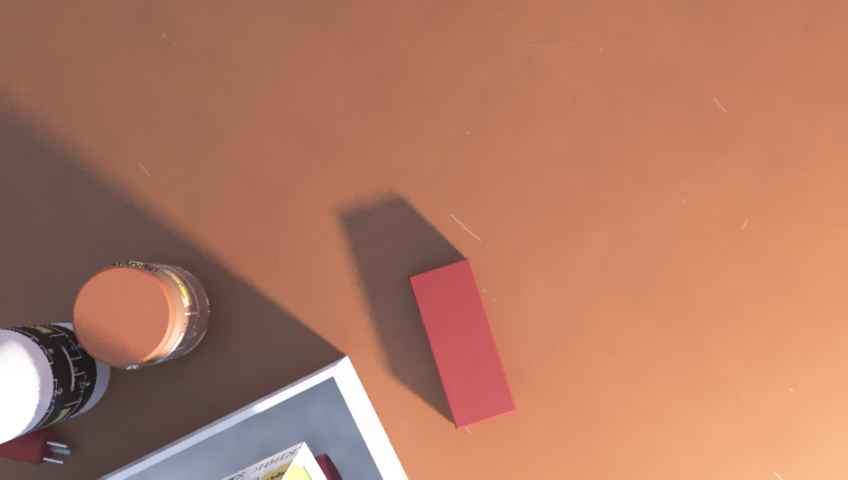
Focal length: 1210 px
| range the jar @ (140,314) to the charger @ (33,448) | 178 millimetres |
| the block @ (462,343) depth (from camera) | 942 millimetres |
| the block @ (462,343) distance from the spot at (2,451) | 366 millimetres |
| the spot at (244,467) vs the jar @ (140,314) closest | The jar @ (140,314) |
